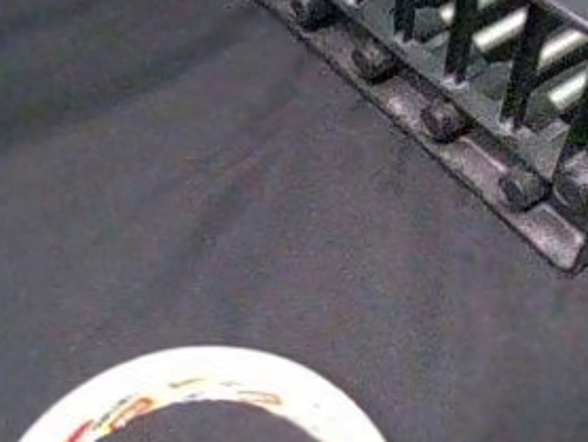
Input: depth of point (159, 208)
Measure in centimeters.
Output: 23.8 cm
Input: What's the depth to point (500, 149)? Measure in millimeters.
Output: 238 mm
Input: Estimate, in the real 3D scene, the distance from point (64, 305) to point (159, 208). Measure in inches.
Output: 1.5 in
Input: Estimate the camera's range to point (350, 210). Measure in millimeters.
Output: 236 mm
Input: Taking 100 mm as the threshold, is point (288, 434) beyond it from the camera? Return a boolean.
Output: true
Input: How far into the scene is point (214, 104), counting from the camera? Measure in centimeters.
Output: 26.4 cm
